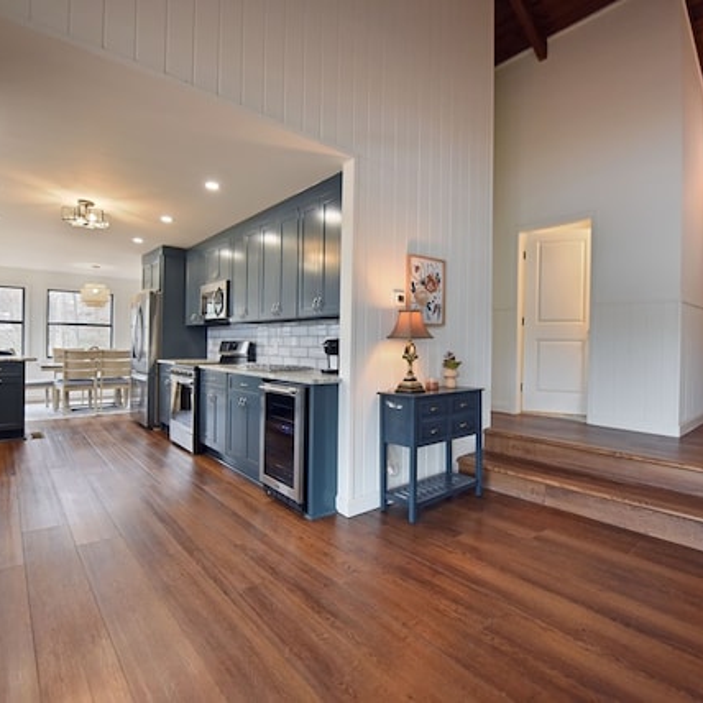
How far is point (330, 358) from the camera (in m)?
3.809
